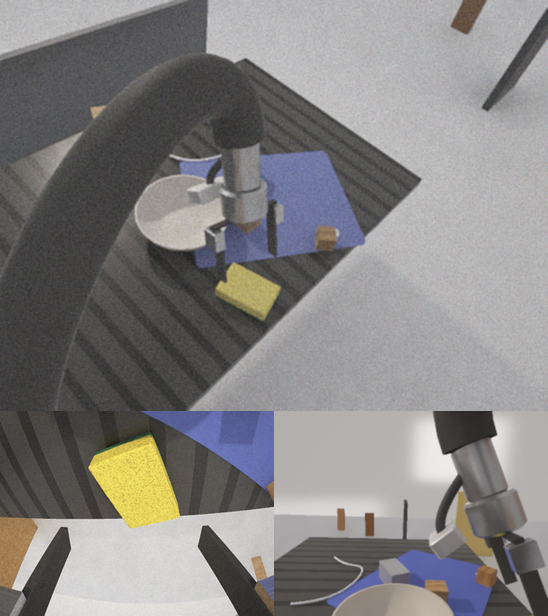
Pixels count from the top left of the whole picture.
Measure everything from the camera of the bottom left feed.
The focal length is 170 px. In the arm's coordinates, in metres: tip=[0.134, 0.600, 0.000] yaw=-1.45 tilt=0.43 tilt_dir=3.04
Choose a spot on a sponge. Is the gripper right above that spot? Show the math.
Sponge: pixel (136, 481)
Spot straight below the gripper: (139, 488)
Gap right in the picture: about -0.003 m
Gap up in the picture: about 0.008 m
Picture right, in the arm's axes = (cos(yaw), sin(yaw)) = (cos(-1.45), sin(-1.45)) = (0.121, -0.993)
Picture up, in the arm's axes = (-sin(yaw), cos(yaw)) = (0.993, 0.121)
Move = gap right * picture right + gap up * picture up = -0.003 * (0.121, -0.993) + 0.008 * (0.993, 0.121) = (0.008, 0.004) m
Goal = tip + move = (0.134, 0.600) + (0.008, 0.004) = (0.142, 0.604) m
Length of the move = sqrt(0.008^2 + 0.004^2) = 0.009 m
Lined up (within 0.02 m)? 0.009 < 0.02, so yes
